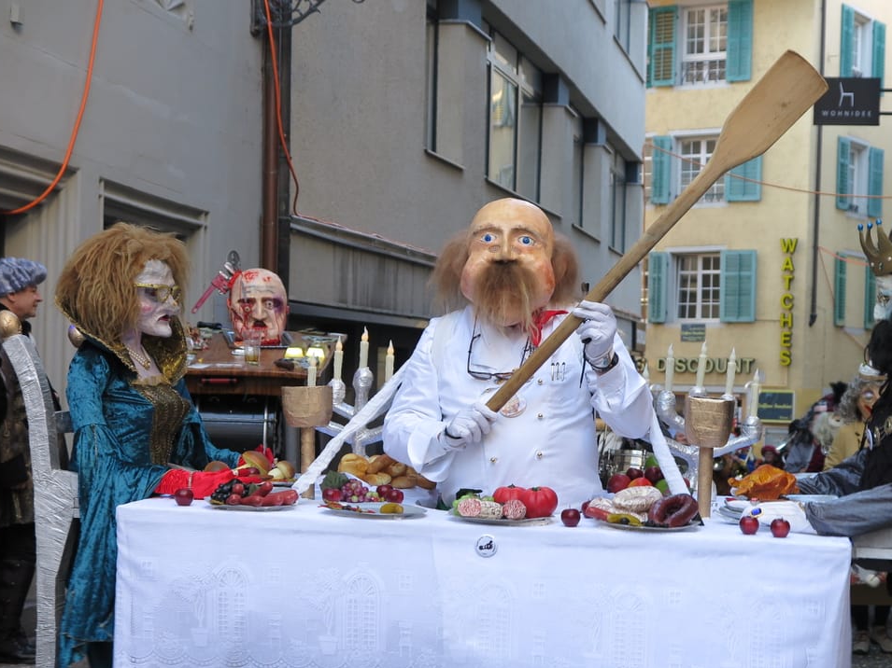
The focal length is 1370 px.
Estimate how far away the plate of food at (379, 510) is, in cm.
365.4
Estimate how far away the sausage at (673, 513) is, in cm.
347.5
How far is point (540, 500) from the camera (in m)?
3.582
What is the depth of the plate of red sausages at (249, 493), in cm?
369.3
